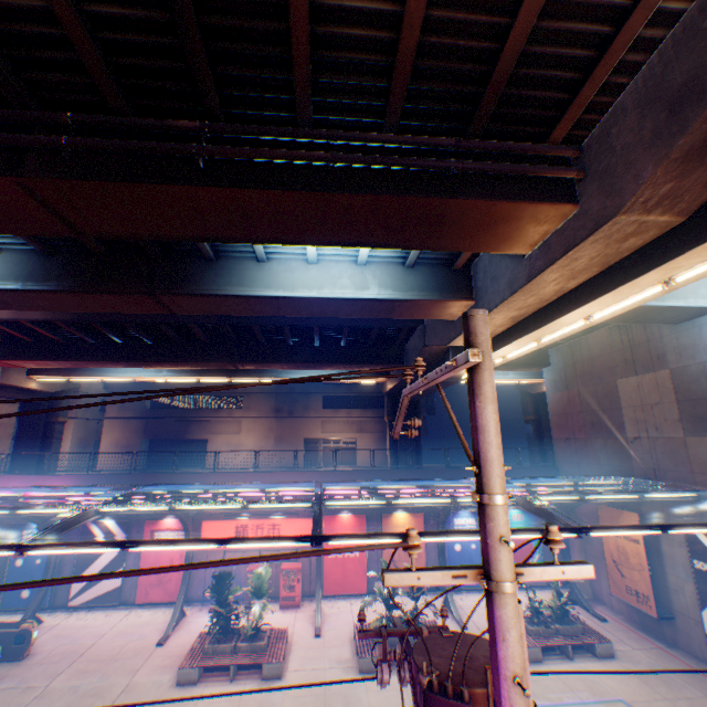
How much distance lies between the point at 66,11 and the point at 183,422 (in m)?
42.4

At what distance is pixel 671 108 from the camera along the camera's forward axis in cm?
559

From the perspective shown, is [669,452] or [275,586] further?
[275,586]

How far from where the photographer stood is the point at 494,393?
8.72 ft

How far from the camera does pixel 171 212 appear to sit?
7777 millimetres

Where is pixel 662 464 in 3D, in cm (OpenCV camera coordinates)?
(1430, 514, 1638)

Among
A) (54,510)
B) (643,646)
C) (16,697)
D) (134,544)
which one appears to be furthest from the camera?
(643,646)

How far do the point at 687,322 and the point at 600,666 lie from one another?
48.4 ft

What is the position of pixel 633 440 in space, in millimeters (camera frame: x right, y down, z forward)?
(14185, 4393, 17906)

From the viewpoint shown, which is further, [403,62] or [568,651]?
[568,651]

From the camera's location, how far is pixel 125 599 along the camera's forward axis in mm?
19844

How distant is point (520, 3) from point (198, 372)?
27618mm

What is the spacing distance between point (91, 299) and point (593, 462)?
25905 mm

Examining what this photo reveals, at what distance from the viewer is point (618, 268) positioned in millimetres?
8320

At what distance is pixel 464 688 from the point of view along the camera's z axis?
258 cm

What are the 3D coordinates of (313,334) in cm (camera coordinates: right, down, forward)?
(-257, -123, 2252)

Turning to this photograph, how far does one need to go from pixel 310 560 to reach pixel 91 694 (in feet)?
35.4

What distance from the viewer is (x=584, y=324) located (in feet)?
36.0

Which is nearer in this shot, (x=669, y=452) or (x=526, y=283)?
(x=526, y=283)

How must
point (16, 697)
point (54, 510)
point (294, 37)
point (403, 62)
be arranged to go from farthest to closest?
point (16, 697)
point (54, 510)
point (403, 62)
point (294, 37)

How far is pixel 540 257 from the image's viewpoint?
8.92 m

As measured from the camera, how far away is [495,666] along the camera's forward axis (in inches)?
89.4

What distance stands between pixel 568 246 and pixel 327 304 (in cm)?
778
